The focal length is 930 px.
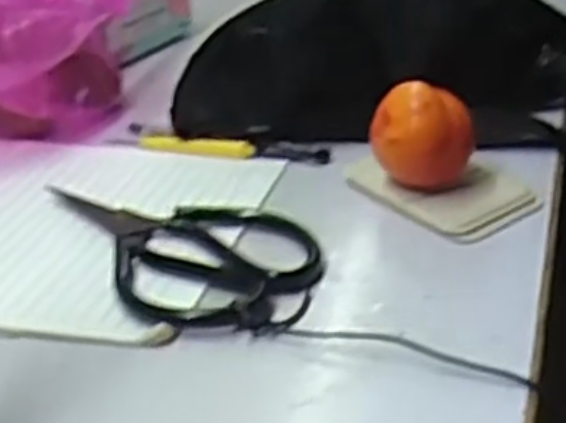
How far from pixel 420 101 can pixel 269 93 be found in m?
0.129

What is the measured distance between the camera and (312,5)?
0.609m

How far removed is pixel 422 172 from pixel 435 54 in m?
0.155

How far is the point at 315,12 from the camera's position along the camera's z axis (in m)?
0.605

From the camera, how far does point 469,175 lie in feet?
1.739

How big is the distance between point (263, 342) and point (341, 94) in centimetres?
22.3

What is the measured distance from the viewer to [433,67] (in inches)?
25.22

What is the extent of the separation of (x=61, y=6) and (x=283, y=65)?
14.4 cm

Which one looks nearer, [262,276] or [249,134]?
[262,276]

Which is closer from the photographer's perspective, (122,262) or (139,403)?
(139,403)

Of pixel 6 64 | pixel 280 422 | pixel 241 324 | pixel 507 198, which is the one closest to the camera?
pixel 280 422

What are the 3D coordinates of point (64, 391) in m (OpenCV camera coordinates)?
(-0.093, 0.078, 0.417)

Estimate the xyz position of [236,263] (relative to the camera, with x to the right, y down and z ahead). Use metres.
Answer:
(-0.023, 0.026, 0.474)

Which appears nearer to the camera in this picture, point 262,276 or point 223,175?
point 262,276

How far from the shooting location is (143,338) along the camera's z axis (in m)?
0.438

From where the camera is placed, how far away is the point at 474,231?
0.490 m

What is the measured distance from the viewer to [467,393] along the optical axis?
0.386 metres

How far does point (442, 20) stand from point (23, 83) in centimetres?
27.1

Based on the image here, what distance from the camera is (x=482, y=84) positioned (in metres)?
0.674

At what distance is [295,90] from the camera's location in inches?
23.33

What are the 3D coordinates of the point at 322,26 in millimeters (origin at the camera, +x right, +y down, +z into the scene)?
(26, -120, 603)

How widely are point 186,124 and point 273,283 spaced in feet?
0.595

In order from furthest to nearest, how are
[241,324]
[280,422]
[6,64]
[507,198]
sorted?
1. [6,64]
2. [507,198]
3. [241,324]
4. [280,422]
